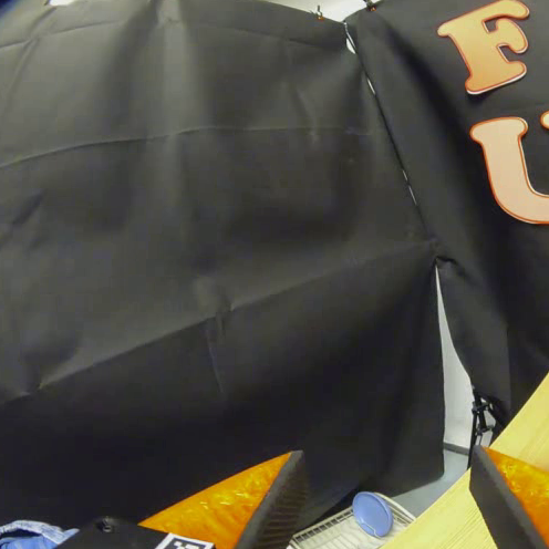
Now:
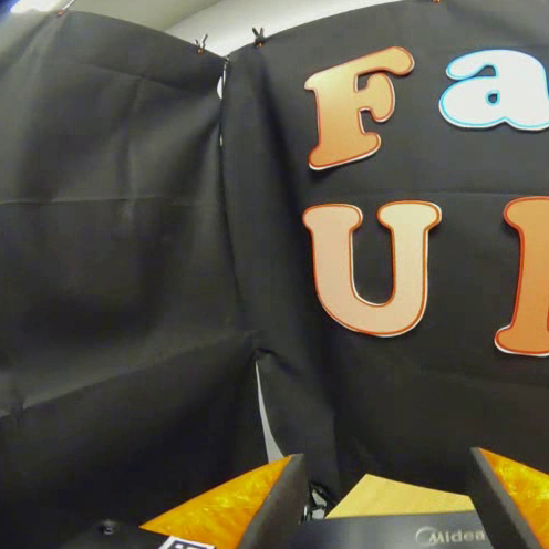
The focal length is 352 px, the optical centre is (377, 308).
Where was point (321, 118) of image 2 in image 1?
[465, 55]
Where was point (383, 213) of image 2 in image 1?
[546, 118]
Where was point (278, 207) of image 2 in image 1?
[438, 134]
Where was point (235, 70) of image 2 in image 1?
[358, 30]
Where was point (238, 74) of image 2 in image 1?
[364, 33]
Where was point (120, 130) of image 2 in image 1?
[284, 73]
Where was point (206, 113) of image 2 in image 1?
[349, 63]
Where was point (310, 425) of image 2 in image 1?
[486, 331]
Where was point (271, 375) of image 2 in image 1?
[450, 282]
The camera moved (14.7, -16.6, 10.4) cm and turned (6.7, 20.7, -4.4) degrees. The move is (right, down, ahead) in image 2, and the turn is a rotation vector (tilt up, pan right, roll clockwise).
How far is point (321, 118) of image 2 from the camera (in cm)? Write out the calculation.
In image 1: (465, 55)
Lens distortion: too large to triangulate
Depth ≈ 73.6 cm
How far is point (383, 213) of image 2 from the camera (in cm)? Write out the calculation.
In image 1: (546, 118)
Lens distortion: too large to triangulate
Depth ≈ 69.8 cm
